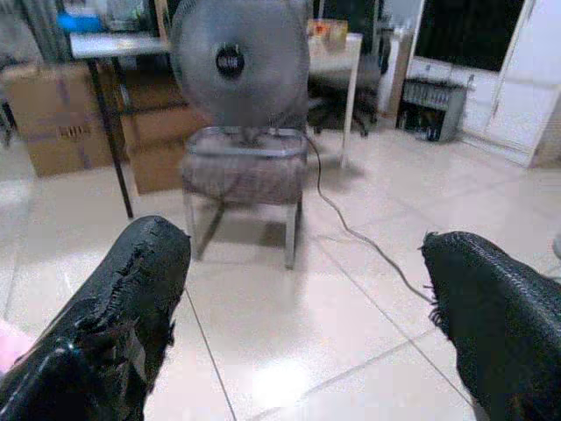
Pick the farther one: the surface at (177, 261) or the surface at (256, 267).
The surface at (256, 267).

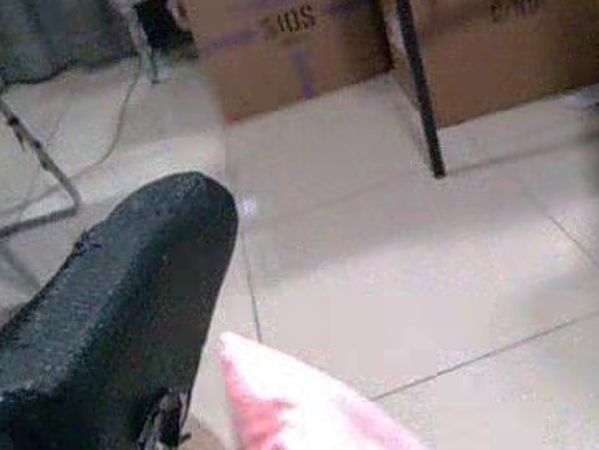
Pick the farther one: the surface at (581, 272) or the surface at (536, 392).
The surface at (581, 272).

